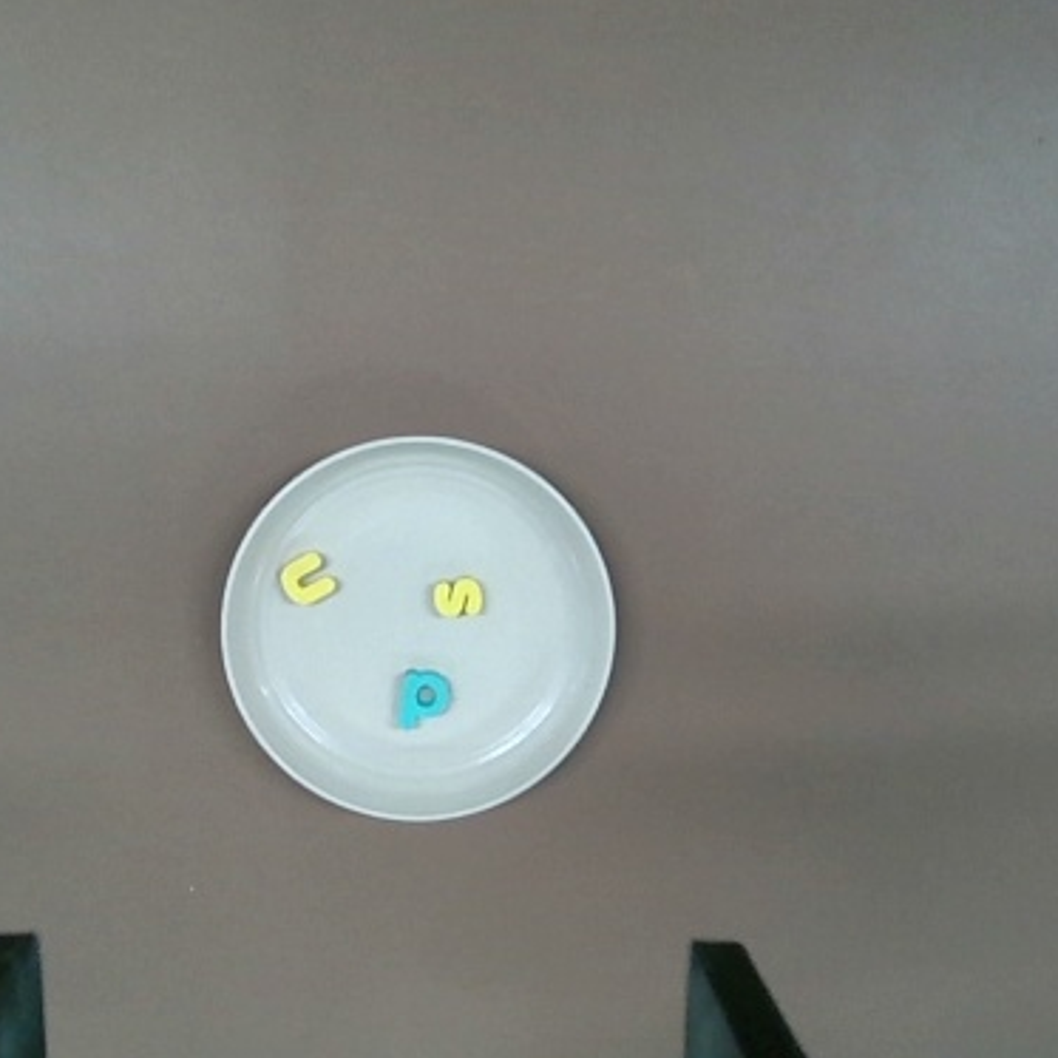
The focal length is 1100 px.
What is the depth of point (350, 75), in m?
0.533
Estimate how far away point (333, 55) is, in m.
0.532
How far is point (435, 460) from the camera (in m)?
0.549
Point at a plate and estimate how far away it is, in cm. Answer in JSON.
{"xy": [418, 619], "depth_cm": 56.9}
